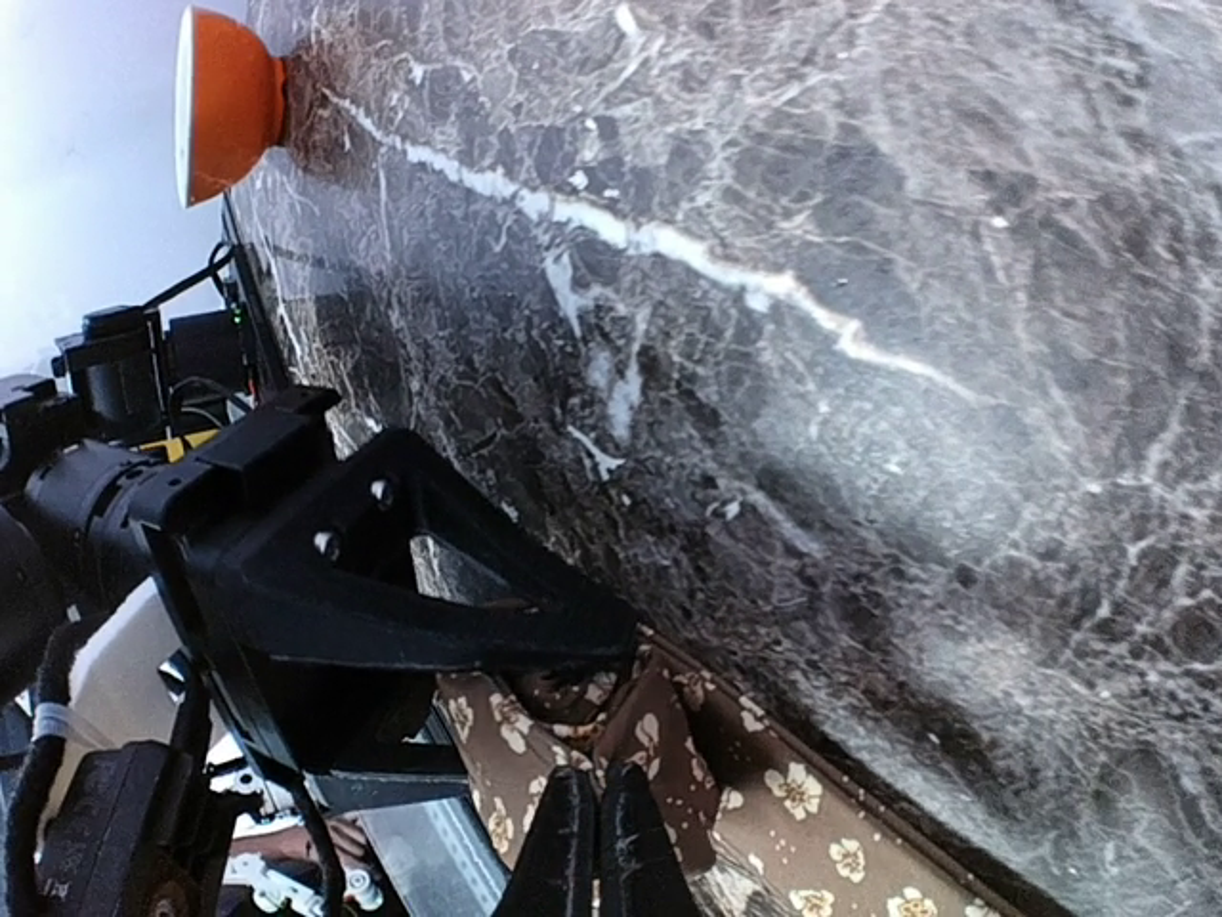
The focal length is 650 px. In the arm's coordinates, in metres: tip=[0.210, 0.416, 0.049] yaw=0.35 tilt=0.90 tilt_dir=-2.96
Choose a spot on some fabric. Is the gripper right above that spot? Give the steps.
Fabric: at (749, 801)
Where the gripper would land: (734, 706)
Offset right in the image ≈ 0.008 m
Offset up in the image ≈ -0.020 m
Image right, in the arm's axes = (cos(yaw), sin(yaw)) = (cos(0.35), sin(0.35)) = (0.939, 0.343)
Image up, in the arm's axes = (-sin(yaw), cos(yaw)) = (-0.343, 0.939)
Move = offset right * image right + offset up * image up = 0.008 * (0.939, 0.343) + (-0.020) * (-0.343, 0.939) = (0.014, -0.016) m
New position = tip + move = (0.210, 0.416) + (0.014, -0.016) = (0.224, 0.400) m
Length of the move = sqrt(0.014^2 + (-0.016)^2) = 0.021 m
Lined up (within 0.02 m)? 0.021 >= 0.02, so no
